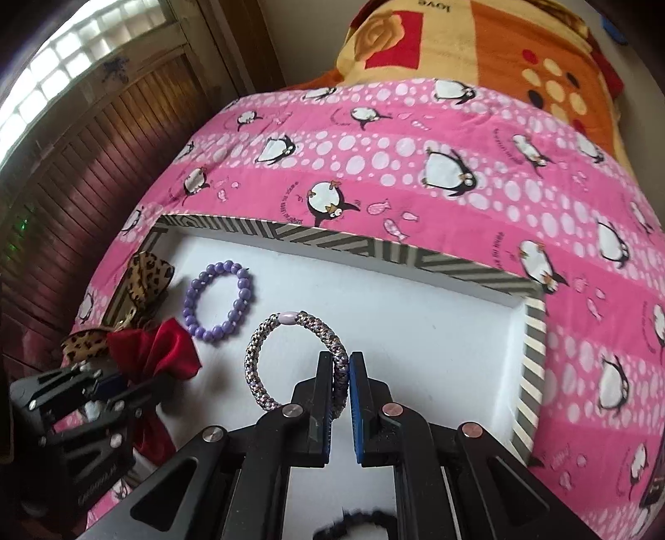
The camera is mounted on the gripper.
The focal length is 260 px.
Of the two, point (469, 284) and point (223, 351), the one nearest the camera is point (469, 284).
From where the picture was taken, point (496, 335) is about 13.9 cm away.
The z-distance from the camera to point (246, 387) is 15.2 cm.
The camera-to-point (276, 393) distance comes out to 14.7 cm.
